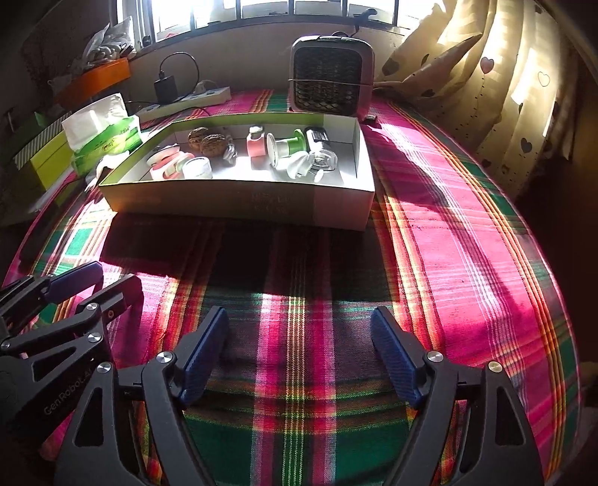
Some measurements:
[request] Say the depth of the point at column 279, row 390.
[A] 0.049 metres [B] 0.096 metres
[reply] [B]
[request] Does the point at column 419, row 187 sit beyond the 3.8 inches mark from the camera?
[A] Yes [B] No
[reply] [A]
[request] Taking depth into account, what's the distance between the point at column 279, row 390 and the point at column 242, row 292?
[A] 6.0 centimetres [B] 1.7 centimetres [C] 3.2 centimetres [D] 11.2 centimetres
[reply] [A]
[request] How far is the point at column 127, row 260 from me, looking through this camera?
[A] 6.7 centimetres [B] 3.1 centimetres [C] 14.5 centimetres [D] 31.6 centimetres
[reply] [C]
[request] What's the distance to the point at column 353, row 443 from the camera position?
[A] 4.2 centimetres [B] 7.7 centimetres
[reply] [B]
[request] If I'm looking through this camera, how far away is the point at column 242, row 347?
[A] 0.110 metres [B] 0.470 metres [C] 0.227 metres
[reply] [A]
